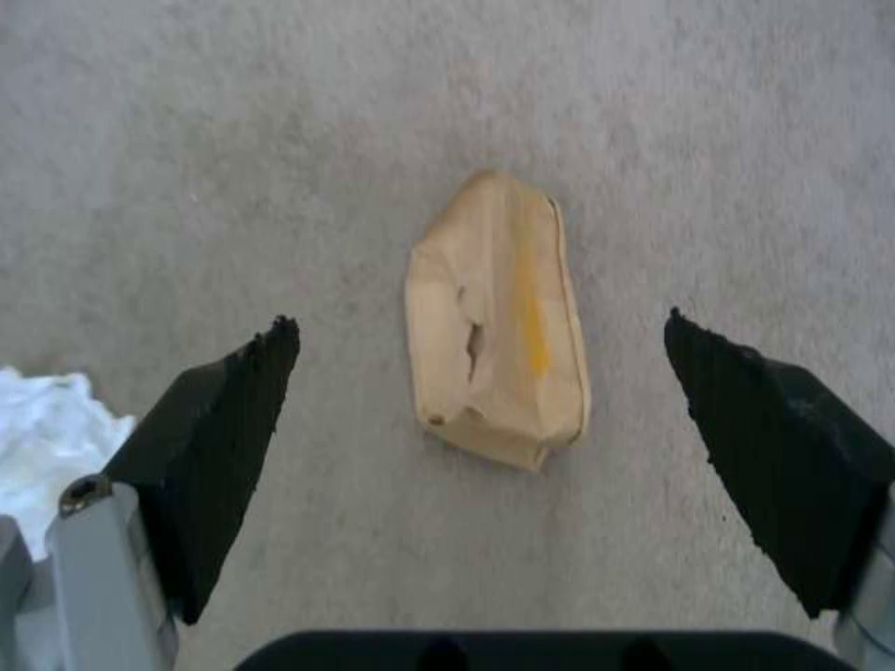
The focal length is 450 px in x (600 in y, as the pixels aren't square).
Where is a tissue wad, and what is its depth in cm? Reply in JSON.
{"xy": [47, 429], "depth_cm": 29.5}
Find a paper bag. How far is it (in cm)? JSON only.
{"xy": [499, 316], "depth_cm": 30.6}
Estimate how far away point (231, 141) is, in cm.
37.6
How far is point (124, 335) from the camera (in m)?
0.324
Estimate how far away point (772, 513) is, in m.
0.088
